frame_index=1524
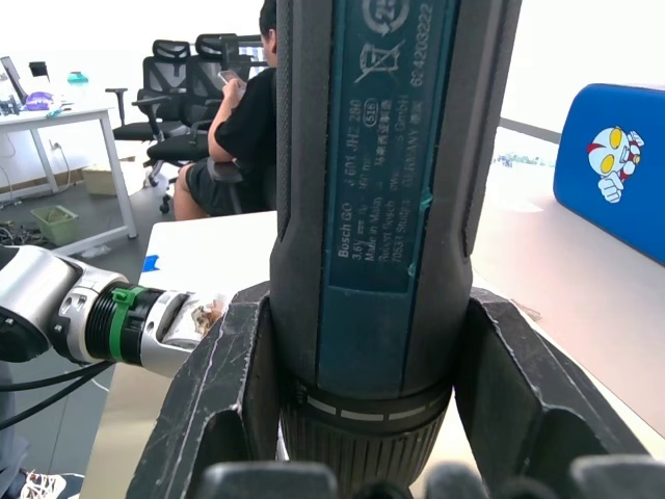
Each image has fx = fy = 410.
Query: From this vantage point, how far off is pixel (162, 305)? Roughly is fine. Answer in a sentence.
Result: Pixel (162, 305) lies at roughly 0.27 m from the camera.
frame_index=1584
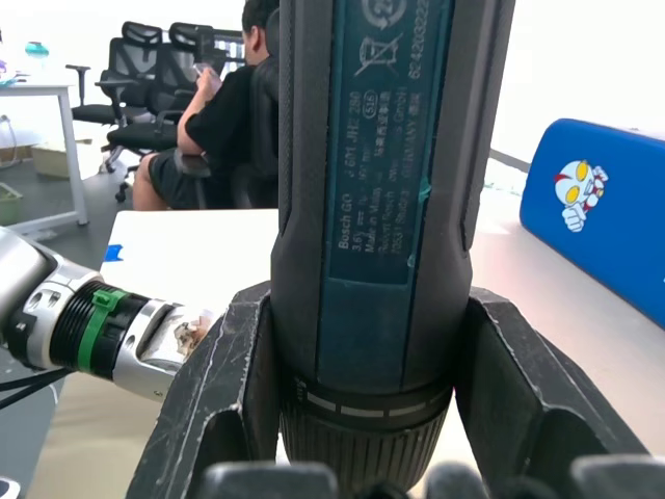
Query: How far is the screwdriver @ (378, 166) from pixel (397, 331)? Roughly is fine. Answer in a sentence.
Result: As the crow flies, the screwdriver @ (378, 166) to pixel (397, 331) is 0.03 m.
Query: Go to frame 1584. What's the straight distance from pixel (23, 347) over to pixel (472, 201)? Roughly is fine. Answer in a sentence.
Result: A string stretched from pixel (23, 347) to pixel (472, 201) would measure 0.28 m.
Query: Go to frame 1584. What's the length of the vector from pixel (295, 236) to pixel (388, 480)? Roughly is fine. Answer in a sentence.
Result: Pixel (295, 236) and pixel (388, 480) sit about 0.05 m from each other.
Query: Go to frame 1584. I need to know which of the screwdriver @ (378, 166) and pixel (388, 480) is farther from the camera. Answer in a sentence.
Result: Between the screwdriver @ (378, 166) and pixel (388, 480), the one lying at greater depth is pixel (388, 480).
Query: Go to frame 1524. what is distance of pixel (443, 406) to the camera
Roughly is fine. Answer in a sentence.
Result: By my estimate, pixel (443, 406) is 0.08 m from the camera.
